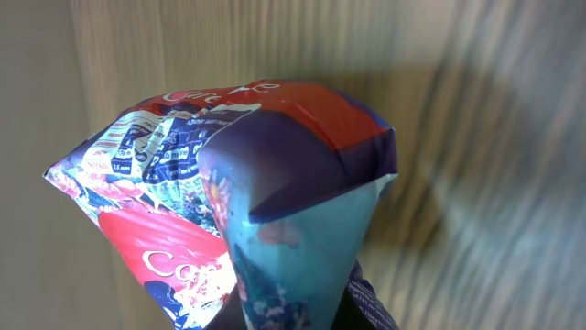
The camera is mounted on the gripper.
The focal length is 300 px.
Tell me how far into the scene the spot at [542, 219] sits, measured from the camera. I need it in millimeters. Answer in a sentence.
Seen from the camera, the spot at [542, 219] lies at a depth of 131 mm.
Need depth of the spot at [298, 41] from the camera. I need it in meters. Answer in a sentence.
From the viewpoint of this photo, the spot at [298, 41] is 0.180 m away.
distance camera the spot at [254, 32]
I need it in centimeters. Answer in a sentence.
The spot at [254, 32] sits 19.8 cm from the camera.
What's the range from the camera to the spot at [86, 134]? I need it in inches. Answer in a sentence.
Looking through the camera, the spot at [86, 134] is about 14.7 in away.
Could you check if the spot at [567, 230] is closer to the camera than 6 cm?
Nope.
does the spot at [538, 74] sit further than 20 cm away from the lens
Nope.
